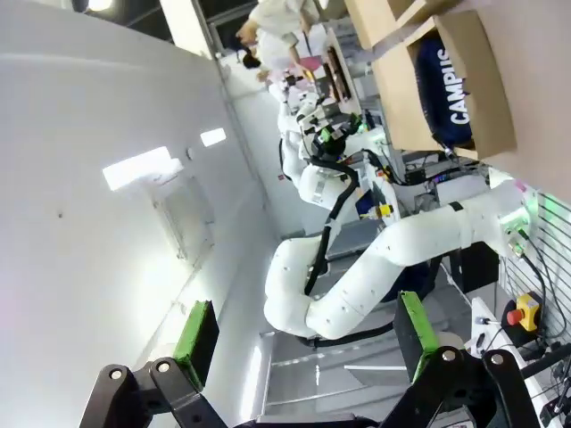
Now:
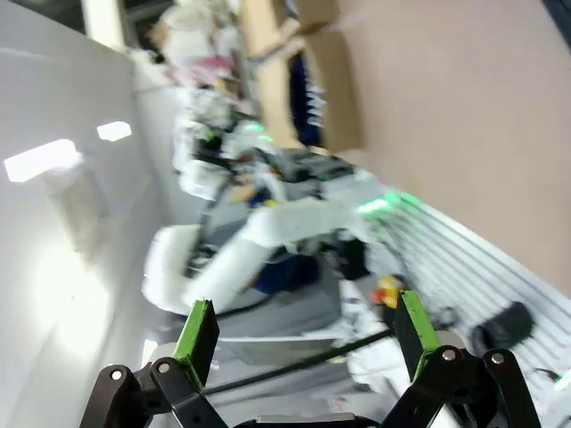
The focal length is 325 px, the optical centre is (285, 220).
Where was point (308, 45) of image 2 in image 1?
[440, 25]
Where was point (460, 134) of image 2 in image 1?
out of view
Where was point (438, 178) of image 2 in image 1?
out of view
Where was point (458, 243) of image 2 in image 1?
out of view
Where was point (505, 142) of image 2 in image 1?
out of view
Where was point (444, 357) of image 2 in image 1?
on the gripper
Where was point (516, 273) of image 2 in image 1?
out of view
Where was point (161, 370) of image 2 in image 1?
on the gripper
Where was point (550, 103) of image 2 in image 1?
out of view
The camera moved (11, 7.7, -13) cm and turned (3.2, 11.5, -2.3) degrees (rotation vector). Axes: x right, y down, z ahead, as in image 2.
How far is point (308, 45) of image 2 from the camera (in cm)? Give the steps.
Match in image 1: (440, 25)
Lens distortion: too large to triangulate
Estimated depth ≈ 54.1 cm
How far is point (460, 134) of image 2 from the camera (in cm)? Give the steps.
Match in image 1: out of view, so can't triangulate
Estimated depth ≈ 34.6 cm
